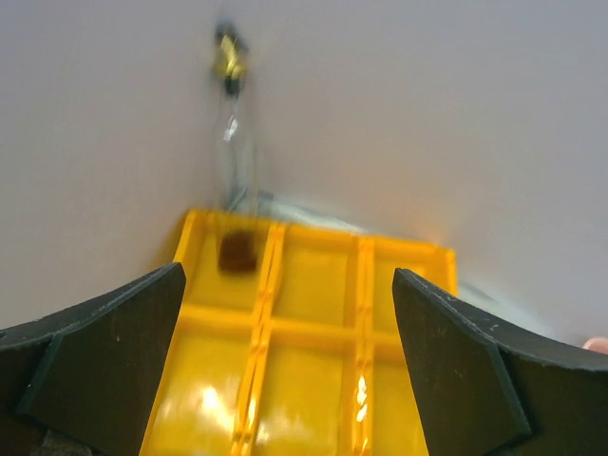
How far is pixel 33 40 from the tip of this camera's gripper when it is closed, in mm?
221

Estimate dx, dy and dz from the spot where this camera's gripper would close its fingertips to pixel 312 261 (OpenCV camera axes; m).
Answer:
(0.020, 0.029, 0.412)

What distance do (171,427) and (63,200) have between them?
0.957 ft

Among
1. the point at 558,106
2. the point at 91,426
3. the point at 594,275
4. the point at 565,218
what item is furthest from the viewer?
the point at 594,275

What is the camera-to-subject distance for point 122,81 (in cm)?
30.2

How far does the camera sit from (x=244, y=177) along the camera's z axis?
61.0 cm

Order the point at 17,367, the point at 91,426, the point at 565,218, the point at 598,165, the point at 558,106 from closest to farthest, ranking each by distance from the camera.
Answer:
1. the point at 17,367
2. the point at 91,426
3. the point at 558,106
4. the point at 598,165
5. the point at 565,218

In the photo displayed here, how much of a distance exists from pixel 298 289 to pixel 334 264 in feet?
0.23

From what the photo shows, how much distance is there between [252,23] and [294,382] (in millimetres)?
425

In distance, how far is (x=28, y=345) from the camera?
6.9cm

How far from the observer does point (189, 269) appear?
1.629 feet

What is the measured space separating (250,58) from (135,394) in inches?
16.01

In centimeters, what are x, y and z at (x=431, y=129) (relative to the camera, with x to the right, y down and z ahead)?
(14.0, -10.9, 40.2)

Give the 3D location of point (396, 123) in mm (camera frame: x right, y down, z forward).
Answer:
(106, -120, 418)

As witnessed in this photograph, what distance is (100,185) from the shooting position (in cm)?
33.1

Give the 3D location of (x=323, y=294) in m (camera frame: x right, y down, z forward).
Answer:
(0.030, 0.093, 0.536)

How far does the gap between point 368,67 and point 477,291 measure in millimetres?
386

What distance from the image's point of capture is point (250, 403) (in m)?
0.39

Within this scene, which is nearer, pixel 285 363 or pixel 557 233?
pixel 557 233

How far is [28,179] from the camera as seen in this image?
26.2 centimetres

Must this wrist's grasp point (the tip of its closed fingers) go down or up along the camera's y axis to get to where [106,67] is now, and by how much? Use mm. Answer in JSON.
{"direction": "up", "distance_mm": 142}

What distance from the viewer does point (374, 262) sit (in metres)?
0.57

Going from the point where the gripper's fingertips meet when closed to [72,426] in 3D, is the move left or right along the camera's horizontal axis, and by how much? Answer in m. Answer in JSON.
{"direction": "left", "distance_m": 0.044}

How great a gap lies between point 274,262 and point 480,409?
40.2cm

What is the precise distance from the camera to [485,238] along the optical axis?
0.48 metres

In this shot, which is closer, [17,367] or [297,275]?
[17,367]

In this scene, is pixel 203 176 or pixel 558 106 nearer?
pixel 558 106
